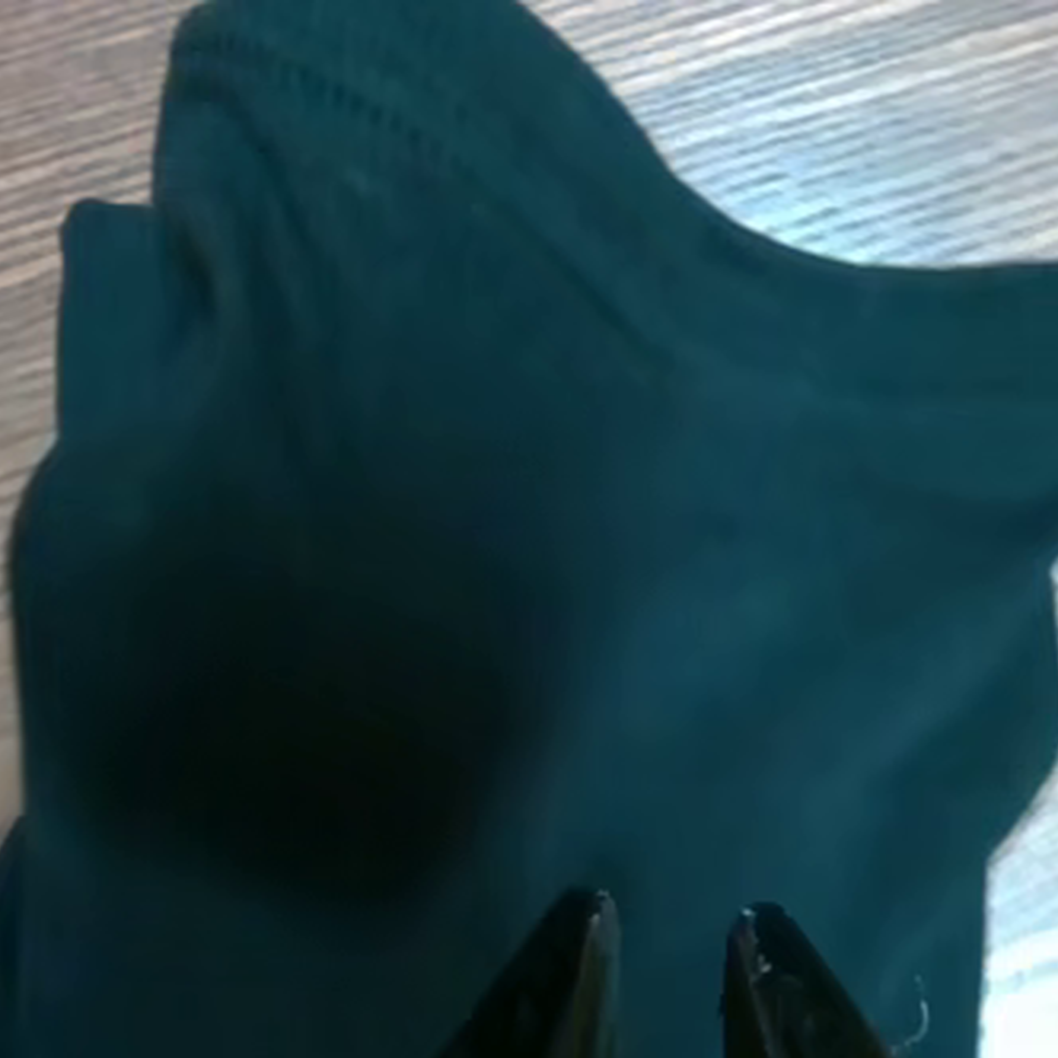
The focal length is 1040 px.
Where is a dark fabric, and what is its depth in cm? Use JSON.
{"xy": [559, 498], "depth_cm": 21.9}
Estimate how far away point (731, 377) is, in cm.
22.4
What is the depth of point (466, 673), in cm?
21.8
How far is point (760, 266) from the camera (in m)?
0.23
